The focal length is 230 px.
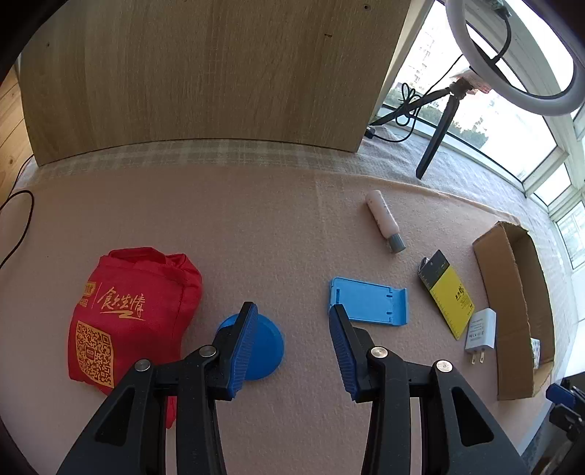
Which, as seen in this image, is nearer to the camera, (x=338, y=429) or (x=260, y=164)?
(x=338, y=429)

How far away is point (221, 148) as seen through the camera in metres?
0.245

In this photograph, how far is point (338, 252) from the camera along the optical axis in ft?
0.687

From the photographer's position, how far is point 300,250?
0.663 ft

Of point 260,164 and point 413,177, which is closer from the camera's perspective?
point 260,164

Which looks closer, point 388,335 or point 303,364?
point 303,364

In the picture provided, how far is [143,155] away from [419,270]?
35.1 cm

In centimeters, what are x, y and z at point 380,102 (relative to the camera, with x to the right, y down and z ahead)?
(15.0, -25.5, 30.9)

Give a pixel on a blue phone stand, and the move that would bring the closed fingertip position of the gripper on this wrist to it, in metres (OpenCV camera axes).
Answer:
(369, 301), offset (0.068, 0.012, 0.057)

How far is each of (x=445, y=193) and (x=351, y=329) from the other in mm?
331

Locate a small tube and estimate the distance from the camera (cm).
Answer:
[384,219], 22.2 cm

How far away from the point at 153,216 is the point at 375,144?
0.332 m

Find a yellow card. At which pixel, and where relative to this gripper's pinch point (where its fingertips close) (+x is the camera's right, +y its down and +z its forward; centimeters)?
(448, 294), offset (17.2, 1.6, 7.4)

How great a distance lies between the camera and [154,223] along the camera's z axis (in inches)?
7.22

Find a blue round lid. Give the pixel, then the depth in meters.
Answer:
(263,347), 0.146 meters

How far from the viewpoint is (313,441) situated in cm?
12.8

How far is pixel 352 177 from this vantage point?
258mm

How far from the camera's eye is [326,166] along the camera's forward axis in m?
0.267

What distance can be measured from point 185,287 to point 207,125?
0.682 feet

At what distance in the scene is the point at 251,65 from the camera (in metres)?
0.182

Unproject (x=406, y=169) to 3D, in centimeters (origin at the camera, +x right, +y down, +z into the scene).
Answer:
(18.1, -12.8, 31.2)

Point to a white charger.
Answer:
[481,331]

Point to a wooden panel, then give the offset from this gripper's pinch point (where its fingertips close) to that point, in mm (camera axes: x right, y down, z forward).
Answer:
(205, 73), offset (-98, -230, 48)
